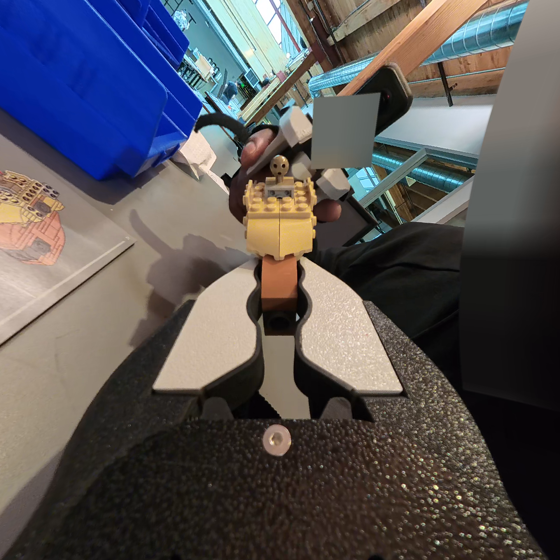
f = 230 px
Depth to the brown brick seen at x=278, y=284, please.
104 millimetres.
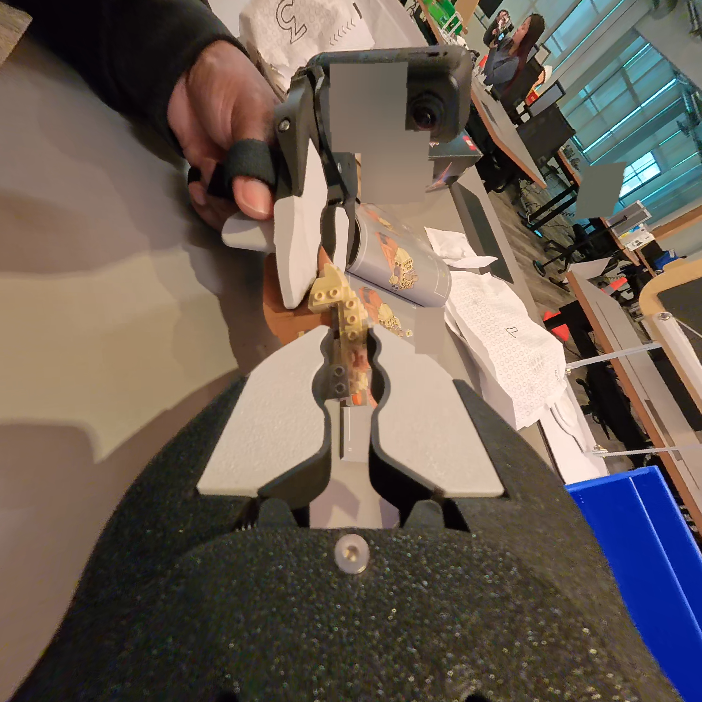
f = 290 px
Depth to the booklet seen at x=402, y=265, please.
310 millimetres.
